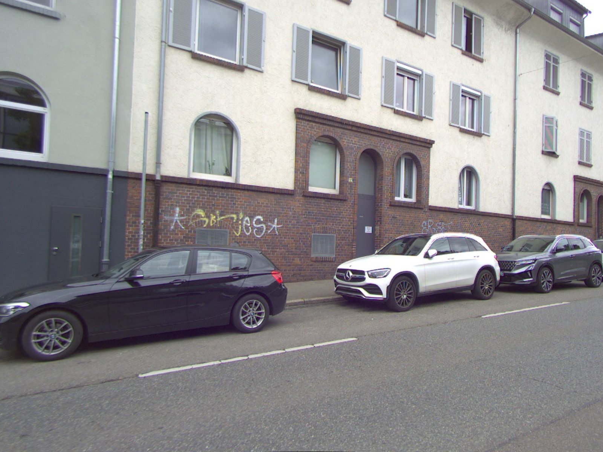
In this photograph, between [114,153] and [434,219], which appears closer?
[114,153]

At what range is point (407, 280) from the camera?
7866 mm

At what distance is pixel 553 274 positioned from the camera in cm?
1044

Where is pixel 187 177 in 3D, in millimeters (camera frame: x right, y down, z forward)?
(-2922, -1204, 9619)

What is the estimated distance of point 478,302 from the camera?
8.31 metres

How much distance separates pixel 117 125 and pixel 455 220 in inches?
481

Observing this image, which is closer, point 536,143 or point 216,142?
point 216,142

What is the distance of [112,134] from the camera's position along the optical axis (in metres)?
8.93

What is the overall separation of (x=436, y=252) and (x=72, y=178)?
839 centimetres

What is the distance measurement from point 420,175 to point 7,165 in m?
12.1

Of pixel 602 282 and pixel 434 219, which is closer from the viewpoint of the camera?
pixel 602 282

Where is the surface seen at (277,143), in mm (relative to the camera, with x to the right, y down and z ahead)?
(-698, -2344, 11035)

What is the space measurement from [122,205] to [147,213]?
582 mm

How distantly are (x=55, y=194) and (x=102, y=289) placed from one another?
4.51 metres

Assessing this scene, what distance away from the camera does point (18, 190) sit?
803cm

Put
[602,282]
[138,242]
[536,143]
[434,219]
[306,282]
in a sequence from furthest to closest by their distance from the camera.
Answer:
[536,143]
[434,219]
[602,282]
[306,282]
[138,242]

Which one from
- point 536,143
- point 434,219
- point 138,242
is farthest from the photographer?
point 536,143

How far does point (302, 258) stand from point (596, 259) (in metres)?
9.37

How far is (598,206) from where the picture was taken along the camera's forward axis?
2098 centimetres

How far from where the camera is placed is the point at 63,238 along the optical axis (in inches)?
331

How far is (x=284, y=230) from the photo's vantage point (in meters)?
11.0

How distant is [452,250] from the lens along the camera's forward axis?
878 centimetres

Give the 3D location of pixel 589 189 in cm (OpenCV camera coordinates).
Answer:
(1609, -196, 2021)
